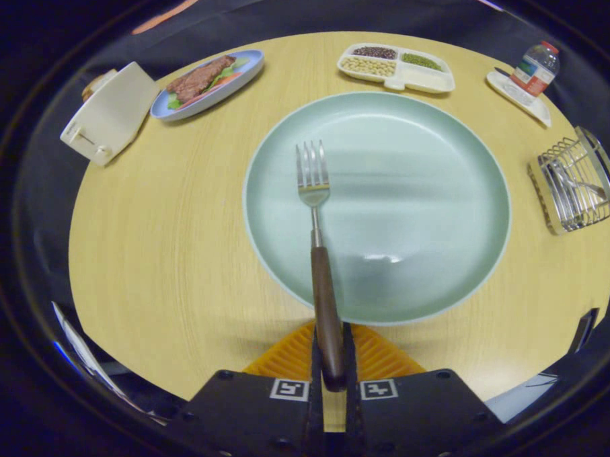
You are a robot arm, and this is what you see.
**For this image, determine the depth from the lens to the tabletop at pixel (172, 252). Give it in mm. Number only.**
188

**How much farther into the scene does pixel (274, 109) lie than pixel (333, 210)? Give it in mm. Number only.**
47

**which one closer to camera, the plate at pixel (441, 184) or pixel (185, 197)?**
plate at pixel (441, 184)

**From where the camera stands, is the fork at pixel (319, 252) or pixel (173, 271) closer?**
fork at pixel (319, 252)

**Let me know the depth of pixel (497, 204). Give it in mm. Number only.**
122

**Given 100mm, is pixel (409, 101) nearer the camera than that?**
Nope

